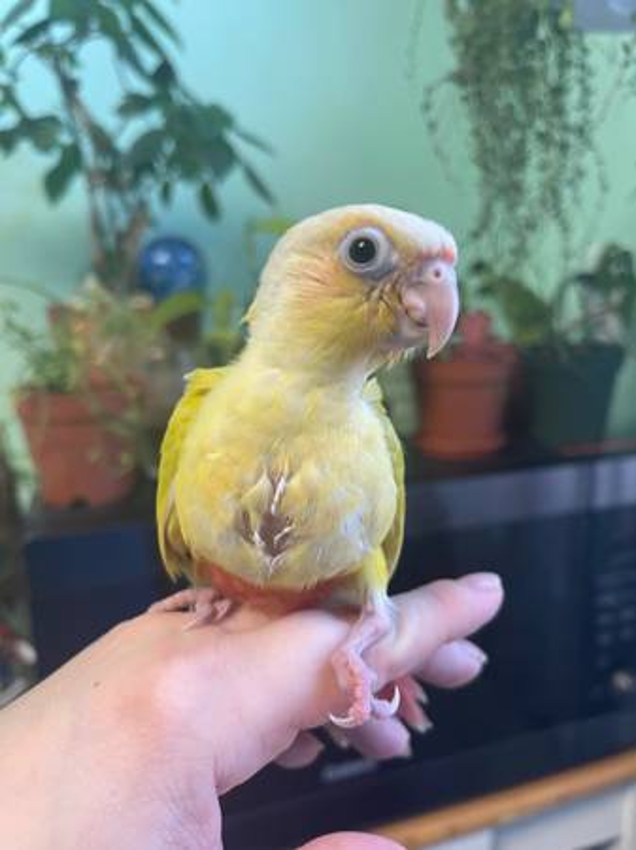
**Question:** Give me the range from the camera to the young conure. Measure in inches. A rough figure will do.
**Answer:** The depth is 11 inches.

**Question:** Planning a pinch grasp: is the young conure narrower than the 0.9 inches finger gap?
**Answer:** no

